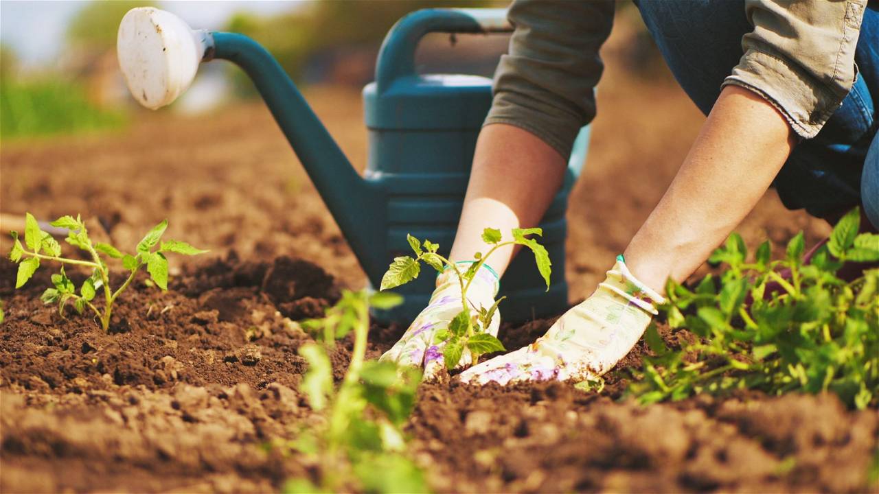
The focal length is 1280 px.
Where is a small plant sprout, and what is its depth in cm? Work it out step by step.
Pixel: (97, 263)
Edges: (9, 256), (206, 252)
Apparent size = √((206 - 9)² + (256 - 252)²) = 197 px
Physical size ≈ 19.1 cm
Depth = focal length · physical size / apparent size = 1280 · 19.1 / 197 = 124.1 cm
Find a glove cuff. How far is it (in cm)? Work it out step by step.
Pixel: (631, 287)
Edges: (608, 271), (658, 311)
Apparent size = √((658 - 608)² + (311 - 271)²) = 64 px
Physical size ≈ 5.8 cm
Depth = focal length · physical size / apparent size = 1280 · 5.8 / 64 = 116.0 cm
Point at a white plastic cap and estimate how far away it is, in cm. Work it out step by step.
Pixel: (158, 55)
Edges: (150, 7), (165, 105)
Apparent size = √((165 - 150)² + (105 - 7)²) = 99 px
Physical size ≈ 9.3 cm
Depth = focal length · physical size / apparent size = 1280 · 9.3 / 99 = 120.2 cm
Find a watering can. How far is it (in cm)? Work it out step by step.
Pixel: (398, 144)
Edges: (131, 11), (564, 250)
Apparent size = √((564 - 131)² + (250 - 11)²) = 495 px
Physical size ≈ 56.0 cm
Depth = focal length · physical size / apparent size = 1280 · 56.0 / 495 = 144.8 cm
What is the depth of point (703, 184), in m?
1.144
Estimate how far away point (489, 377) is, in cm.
114.6
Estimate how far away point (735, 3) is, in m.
1.250
